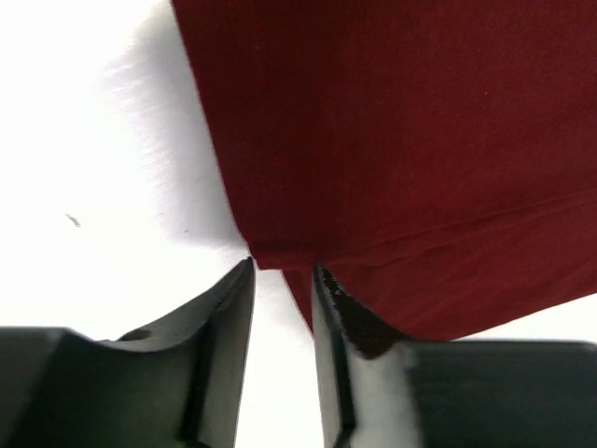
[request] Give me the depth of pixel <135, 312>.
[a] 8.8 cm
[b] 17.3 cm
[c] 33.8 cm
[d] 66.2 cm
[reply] [b]
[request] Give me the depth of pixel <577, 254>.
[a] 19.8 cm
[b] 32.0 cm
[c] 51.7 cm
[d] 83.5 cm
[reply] [a]
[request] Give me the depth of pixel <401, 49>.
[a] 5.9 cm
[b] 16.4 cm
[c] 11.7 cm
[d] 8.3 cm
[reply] [c]
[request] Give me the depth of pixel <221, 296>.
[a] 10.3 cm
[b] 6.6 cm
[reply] [a]
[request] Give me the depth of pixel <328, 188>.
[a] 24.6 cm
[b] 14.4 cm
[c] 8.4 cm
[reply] [b]
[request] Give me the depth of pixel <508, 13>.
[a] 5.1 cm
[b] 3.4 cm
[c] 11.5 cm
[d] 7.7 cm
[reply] [c]
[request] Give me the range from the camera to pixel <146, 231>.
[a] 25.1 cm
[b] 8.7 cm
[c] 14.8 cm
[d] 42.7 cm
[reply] [c]
